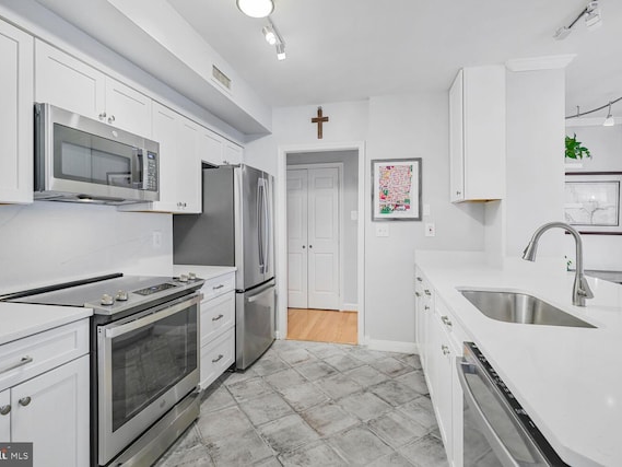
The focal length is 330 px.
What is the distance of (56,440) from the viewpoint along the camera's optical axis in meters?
1.23

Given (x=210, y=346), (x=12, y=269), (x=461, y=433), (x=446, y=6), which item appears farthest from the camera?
(x=210, y=346)

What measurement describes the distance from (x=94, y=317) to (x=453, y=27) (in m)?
2.66

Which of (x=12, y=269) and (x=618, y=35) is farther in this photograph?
(x=618, y=35)

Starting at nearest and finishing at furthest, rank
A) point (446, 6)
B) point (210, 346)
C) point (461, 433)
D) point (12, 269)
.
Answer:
point (461, 433)
point (12, 269)
point (446, 6)
point (210, 346)

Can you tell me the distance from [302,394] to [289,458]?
0.67 m

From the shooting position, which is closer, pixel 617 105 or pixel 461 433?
pixel 461 433

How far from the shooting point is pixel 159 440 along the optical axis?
1685 mm

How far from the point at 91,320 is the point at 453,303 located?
1605mm

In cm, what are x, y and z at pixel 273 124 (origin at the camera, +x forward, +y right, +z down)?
(365, -42, -122)

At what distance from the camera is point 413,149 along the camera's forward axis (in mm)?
3241

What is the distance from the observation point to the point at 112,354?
4.66 feet

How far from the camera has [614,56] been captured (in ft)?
8.19

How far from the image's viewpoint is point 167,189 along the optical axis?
232cm

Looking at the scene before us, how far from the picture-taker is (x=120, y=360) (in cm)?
147

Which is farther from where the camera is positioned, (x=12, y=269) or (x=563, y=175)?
(x=563, y=175)

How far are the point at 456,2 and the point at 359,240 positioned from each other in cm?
208

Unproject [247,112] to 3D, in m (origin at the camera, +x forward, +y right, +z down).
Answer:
(3.00, -0.59, -1.12)

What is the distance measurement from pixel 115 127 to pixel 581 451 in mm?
2246

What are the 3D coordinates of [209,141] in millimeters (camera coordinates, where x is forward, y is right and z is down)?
(2909, -912, -823)

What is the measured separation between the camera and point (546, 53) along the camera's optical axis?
97.8 inches

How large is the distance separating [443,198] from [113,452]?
10.1ft

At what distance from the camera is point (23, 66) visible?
139 centimetres
